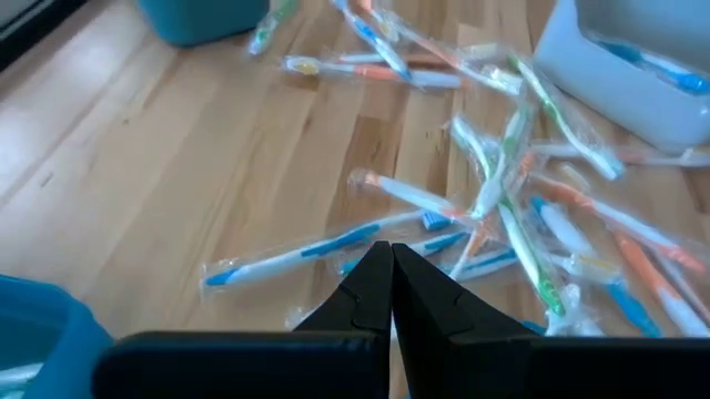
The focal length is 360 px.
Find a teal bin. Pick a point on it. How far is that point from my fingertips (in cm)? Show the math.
Where the fingertips would meet: at (390, 265), depth ≈ 11.0 cm
Teal bin: at (191, 22), depth ≈ 34.1 cm
Forward = object depth - fingertip depth = 34.1 - 11.0 = 23.1 cm
Right of the fingertips ≈ -16.9 cm
Down from the fingertips ≈ -19.2 cm
Distance = √(forward² + right² + down²) = √(23.1² + (-16.9)² + (-19.2)²) = 34.5 cm
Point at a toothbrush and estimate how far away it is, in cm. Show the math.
Pixel: (267, 267)
Opposite edges: (210, 286), (420, 216)
Size in pixels = √((420 - 210)² + (286 - 216)²) = 221 px
Actual size ≈ 15.4 cm
Distance from the camera = focal length × actual size / size in pixels = 360 × 15.4 / 221 = 25.1 cm
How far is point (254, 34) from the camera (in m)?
0.385
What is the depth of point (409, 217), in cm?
27.1
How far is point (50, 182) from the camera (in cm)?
26.7
